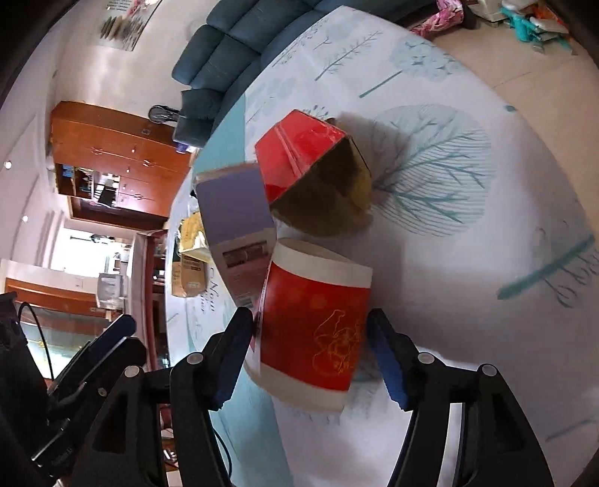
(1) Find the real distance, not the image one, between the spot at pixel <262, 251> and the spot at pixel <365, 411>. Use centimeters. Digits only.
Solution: 11.1
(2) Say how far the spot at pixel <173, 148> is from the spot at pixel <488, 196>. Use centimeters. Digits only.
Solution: 274.1
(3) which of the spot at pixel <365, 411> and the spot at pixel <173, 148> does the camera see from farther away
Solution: spot at pixel <173, 148>
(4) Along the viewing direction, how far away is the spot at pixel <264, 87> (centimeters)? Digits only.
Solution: 26.1
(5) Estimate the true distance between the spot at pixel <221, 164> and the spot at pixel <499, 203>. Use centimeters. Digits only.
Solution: 32.9
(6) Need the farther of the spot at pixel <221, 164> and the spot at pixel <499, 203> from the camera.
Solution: spot at pixel <221, 164>
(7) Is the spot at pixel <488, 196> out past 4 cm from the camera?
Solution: yep
